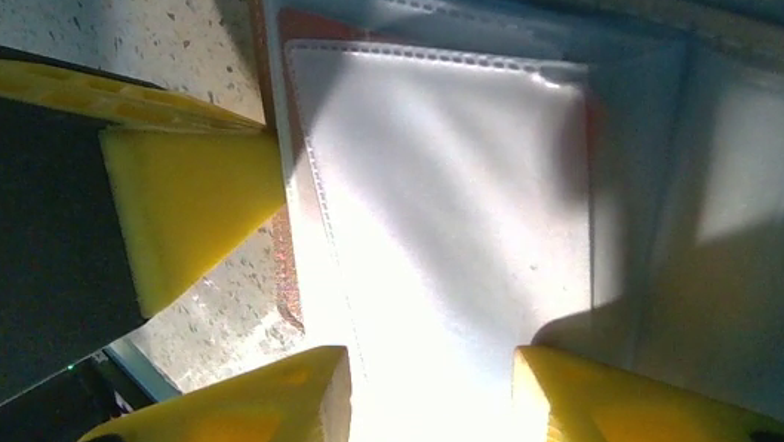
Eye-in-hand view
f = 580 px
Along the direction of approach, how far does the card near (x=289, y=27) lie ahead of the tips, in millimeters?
Roughly 29 mm.

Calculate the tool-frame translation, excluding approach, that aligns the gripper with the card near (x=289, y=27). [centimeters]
Left 2.4 cm and up 4.9 cm.

